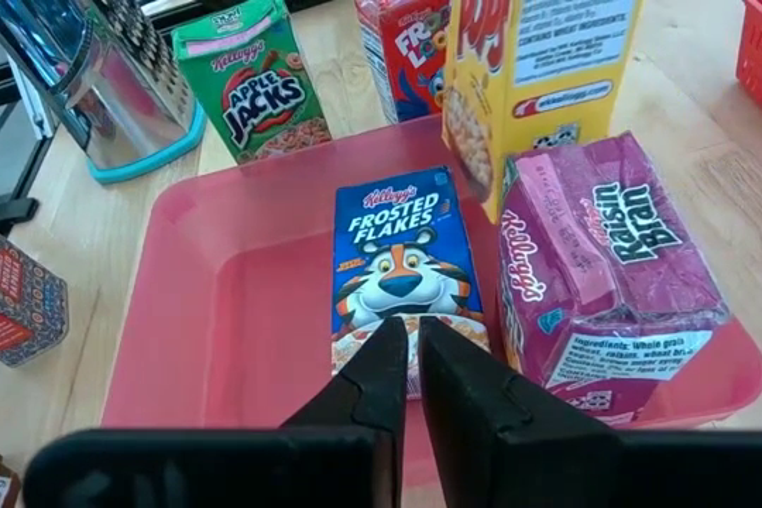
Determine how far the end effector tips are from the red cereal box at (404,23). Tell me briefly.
approx 7.9 inches

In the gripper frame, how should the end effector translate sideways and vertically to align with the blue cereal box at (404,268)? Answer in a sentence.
The alignment correction needed for the blue cereal box at (404,268) in the end effector's frame is 0.4 inches right and 1.2 inches down.

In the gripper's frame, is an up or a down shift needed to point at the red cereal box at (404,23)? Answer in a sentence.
In the gripper frame, the vertical direction toward the red cereal box at (404,23) is up.

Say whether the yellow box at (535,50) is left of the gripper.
No.

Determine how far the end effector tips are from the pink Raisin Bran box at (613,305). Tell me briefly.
Something like 2.2 inches.

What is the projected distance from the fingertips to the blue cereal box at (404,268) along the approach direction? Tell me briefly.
4.7 inches.

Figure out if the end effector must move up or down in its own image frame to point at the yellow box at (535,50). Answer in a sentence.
Head up to aim at the yellow box at (535,50).

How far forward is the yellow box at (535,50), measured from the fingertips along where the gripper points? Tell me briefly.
2.3 inches in the pointing direction.

